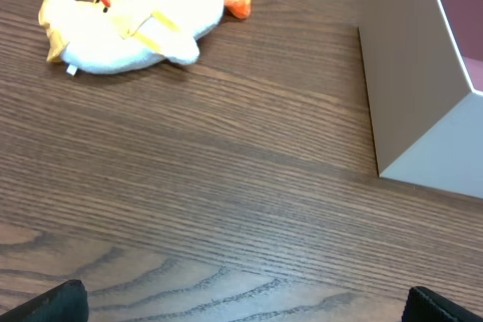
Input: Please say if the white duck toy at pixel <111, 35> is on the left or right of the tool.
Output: Left
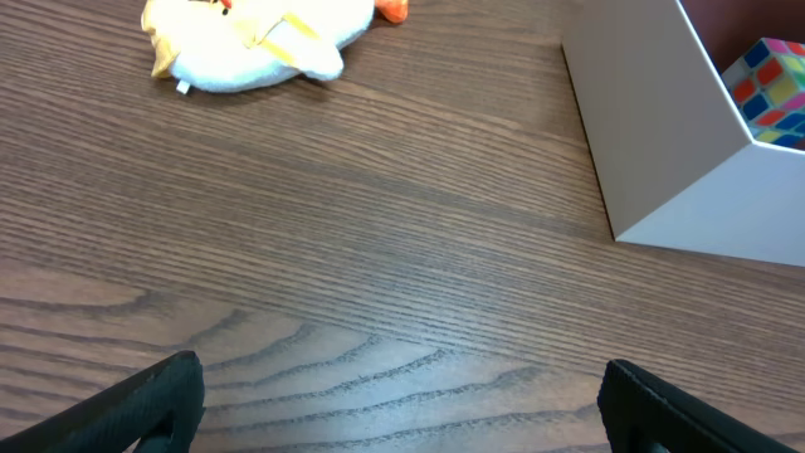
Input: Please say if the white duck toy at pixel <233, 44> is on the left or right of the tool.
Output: Left
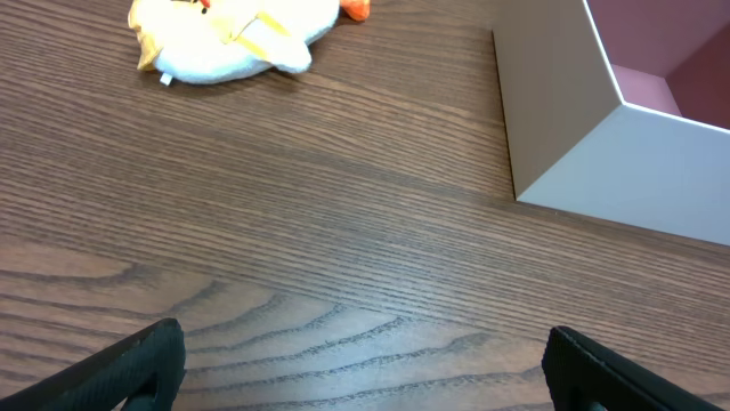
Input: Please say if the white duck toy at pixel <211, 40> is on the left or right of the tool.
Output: Left
